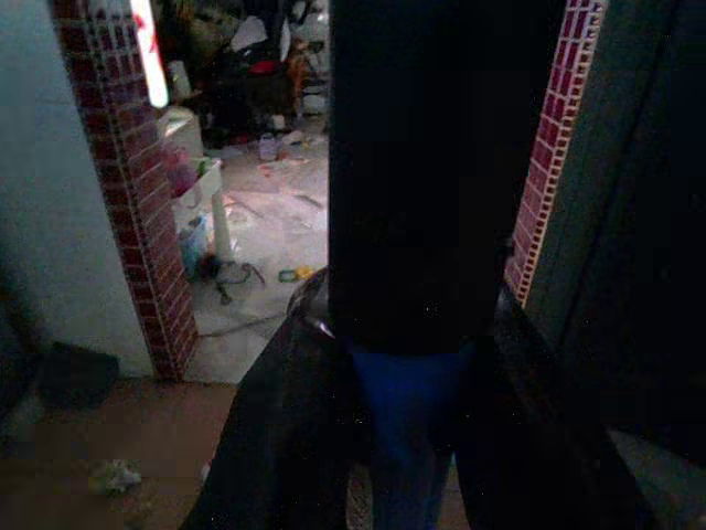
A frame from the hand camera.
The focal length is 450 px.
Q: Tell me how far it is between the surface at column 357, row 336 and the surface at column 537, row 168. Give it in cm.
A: 105.0 centimetres
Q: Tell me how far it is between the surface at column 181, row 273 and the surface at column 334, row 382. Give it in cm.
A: 125.6 centimetres
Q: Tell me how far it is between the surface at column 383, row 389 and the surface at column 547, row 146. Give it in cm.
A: 101.0 centimetres
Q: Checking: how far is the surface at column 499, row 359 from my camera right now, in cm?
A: 6.5 centimetres
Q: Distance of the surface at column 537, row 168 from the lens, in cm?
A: 100.7 centimetres
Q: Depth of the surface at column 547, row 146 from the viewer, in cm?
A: 95.4 centimetres
